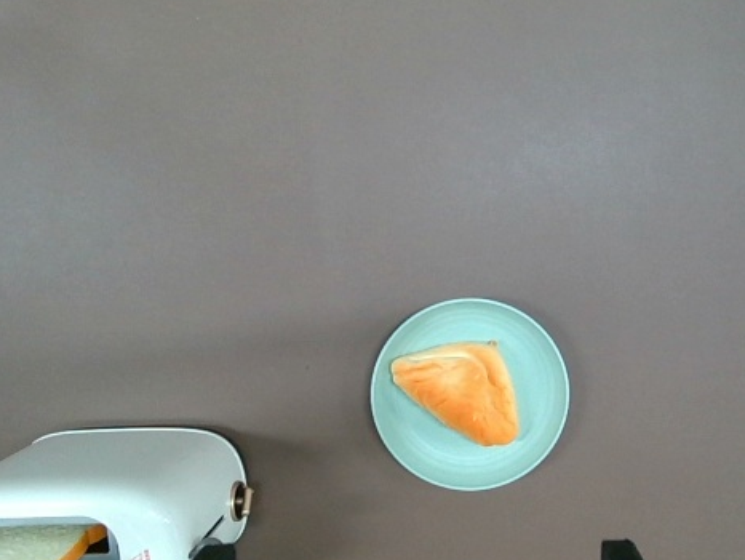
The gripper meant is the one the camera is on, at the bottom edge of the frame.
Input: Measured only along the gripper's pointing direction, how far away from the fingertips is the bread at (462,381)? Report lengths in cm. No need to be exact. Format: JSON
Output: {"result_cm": 44}
